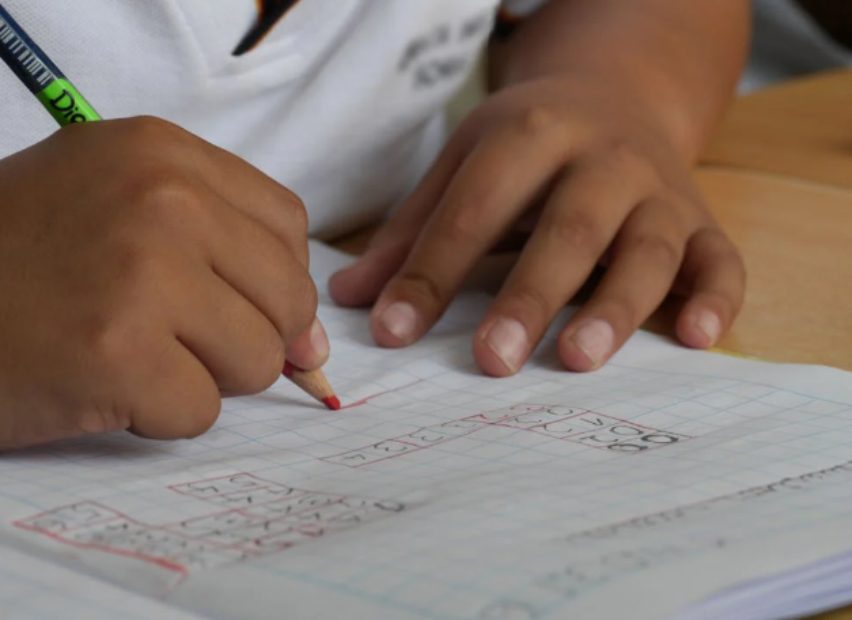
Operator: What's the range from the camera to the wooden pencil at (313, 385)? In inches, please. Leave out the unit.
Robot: 14.2
